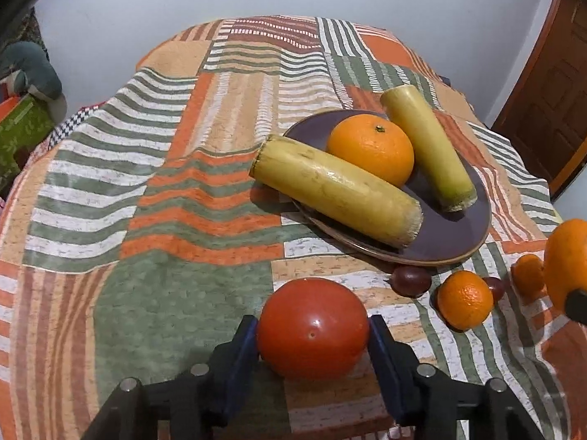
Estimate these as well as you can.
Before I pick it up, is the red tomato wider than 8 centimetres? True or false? false
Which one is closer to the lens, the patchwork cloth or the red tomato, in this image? the red tomato
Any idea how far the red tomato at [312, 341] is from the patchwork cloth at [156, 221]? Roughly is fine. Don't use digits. thirteen centimetres
